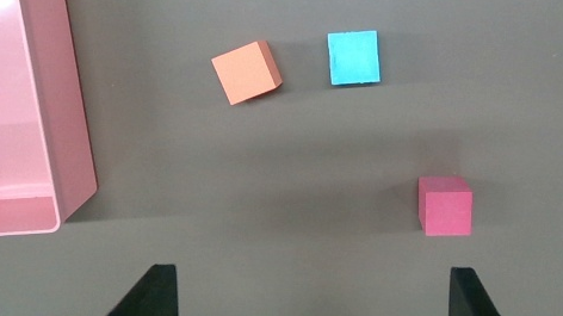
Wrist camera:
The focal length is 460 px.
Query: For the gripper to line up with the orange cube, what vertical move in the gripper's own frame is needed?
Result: Up: 6.6 cm.
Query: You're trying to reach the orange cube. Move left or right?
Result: Left.
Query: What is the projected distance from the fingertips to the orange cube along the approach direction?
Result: 39.3 cm.
